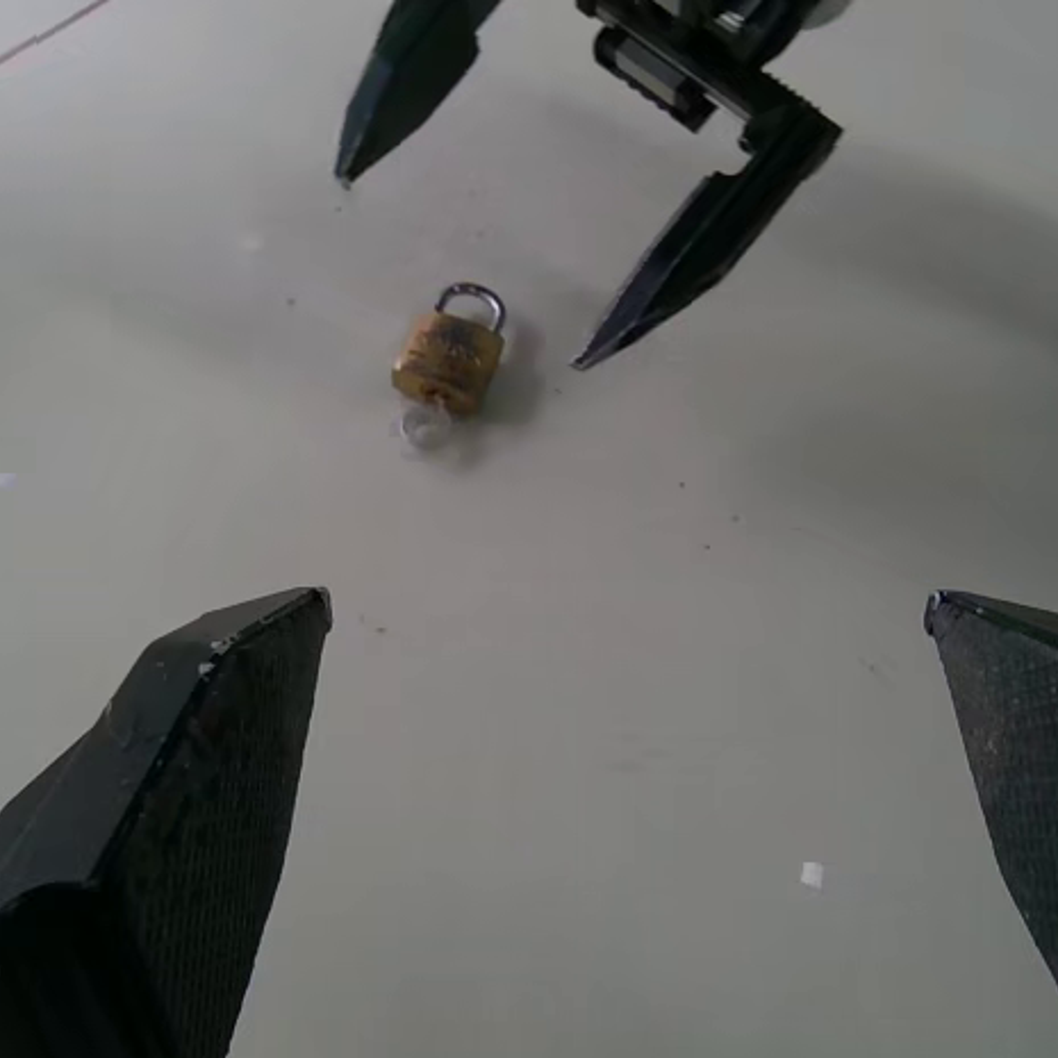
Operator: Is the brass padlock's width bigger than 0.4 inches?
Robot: yep
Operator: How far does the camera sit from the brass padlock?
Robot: 8.8 inches
